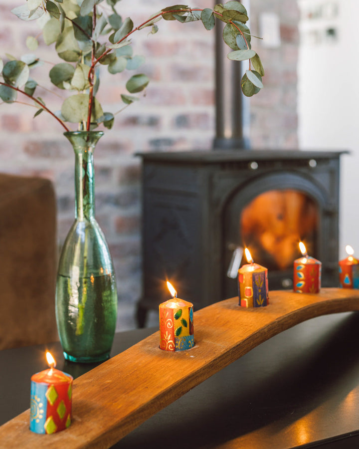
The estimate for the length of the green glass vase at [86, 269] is 0.34 metres.
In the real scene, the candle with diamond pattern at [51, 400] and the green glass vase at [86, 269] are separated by 0.30 metres, point to point.
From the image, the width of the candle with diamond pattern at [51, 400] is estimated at 0.05 metres.
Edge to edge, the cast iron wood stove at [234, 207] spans 0.58 metres.
